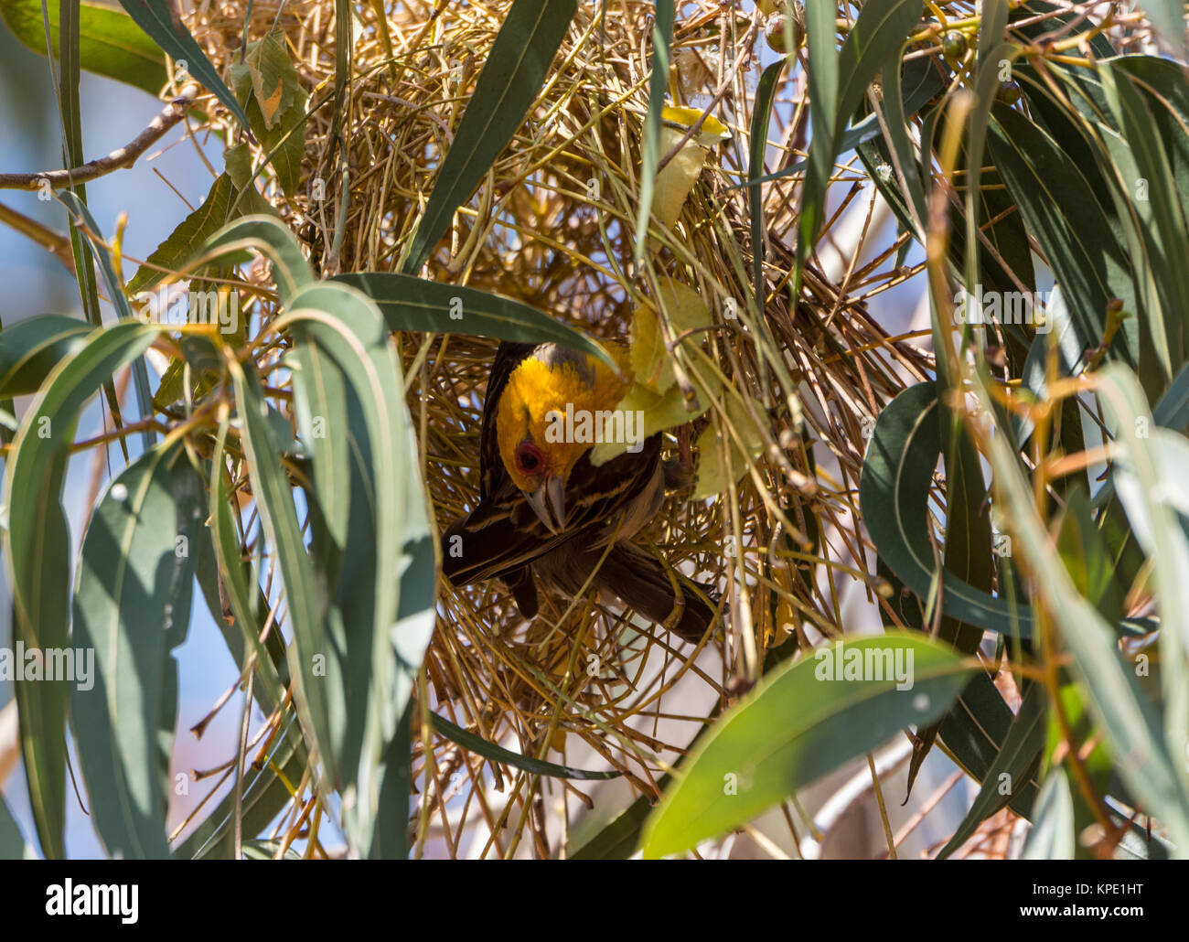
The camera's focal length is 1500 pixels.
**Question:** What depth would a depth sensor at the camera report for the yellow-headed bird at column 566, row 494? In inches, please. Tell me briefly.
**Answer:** 11.0 inches from the camera.

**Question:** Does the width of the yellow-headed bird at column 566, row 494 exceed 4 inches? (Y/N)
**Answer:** N

